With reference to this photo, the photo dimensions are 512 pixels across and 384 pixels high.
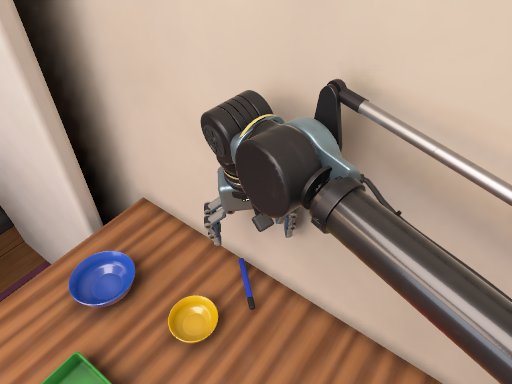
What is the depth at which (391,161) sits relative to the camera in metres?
0.476

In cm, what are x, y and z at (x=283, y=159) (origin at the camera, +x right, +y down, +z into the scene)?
(2.8, -3.3, 36.3)

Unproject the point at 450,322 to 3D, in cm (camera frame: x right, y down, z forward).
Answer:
(15.9, 10.6, 29.1)

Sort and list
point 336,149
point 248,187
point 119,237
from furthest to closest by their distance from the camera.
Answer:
point 119,237 → point 248,187 → point 336,149

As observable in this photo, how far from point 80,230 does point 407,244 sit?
937 mm

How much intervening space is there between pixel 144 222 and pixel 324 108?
2.191ft

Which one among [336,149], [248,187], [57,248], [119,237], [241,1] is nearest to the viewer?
[336,149]

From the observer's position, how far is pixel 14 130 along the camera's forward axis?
2.774 feet

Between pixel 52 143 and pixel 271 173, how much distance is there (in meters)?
0.614

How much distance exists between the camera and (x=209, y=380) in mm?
672

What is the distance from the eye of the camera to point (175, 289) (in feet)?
2.640

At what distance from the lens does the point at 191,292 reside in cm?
80.1

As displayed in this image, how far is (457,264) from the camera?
0.308 metres

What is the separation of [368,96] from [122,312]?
651mm

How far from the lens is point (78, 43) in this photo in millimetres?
759

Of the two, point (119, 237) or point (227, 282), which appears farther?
point (119, 237)

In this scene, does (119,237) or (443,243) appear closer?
(443,243)

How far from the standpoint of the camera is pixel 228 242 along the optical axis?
34.08 inches

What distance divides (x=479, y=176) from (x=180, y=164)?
23.72 inches

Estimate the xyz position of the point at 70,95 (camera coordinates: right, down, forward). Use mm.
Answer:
(-478, -248, 917)

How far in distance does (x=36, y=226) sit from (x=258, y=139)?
1294 millimetres

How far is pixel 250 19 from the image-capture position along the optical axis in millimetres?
480

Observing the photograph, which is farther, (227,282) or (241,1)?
(227,282)
